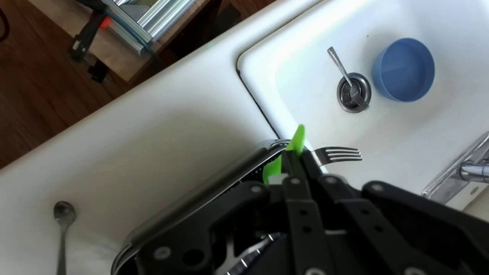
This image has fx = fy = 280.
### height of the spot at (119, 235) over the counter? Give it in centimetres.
About 0.0 centimetres

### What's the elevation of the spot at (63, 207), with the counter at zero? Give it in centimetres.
About 1.7 centimetres

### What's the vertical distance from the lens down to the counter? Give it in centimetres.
About 49.5 centimetres

